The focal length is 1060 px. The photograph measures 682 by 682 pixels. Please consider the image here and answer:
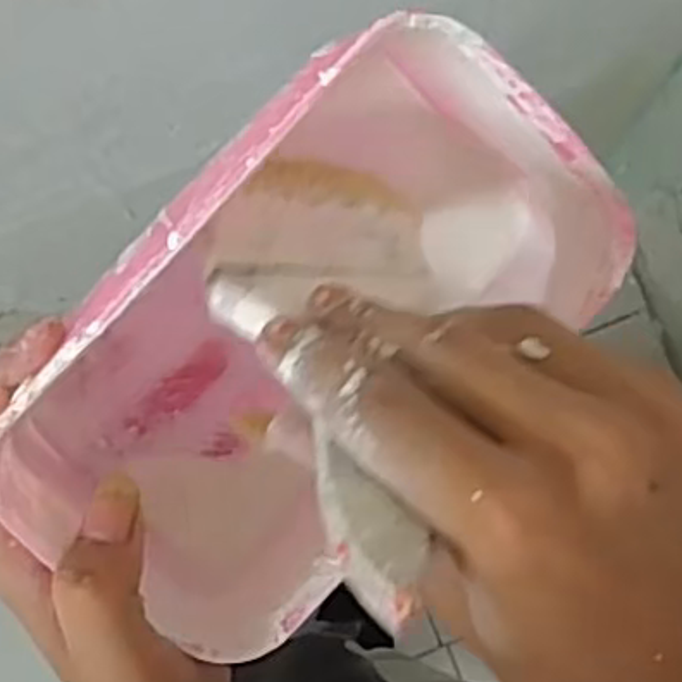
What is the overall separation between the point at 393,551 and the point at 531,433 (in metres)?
0.040

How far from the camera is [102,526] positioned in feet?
0.974

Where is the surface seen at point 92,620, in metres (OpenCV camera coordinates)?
(-0.066, 0.075, 0.283)

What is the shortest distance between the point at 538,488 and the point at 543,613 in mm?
29

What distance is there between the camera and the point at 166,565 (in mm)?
360

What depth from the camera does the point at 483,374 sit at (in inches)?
9.64

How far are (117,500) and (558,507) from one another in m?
0.136

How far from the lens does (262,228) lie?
1.082 feet

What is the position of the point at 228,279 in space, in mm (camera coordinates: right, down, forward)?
(-32, -18, 307)

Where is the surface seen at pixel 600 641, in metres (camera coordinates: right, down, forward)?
(0.057, 0.066, 0.232)

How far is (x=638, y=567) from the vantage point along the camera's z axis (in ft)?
0.748

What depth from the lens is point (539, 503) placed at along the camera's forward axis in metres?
0.220

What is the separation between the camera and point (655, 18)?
92.9 cm

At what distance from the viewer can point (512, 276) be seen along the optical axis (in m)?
0.372

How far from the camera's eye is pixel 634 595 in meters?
0.229
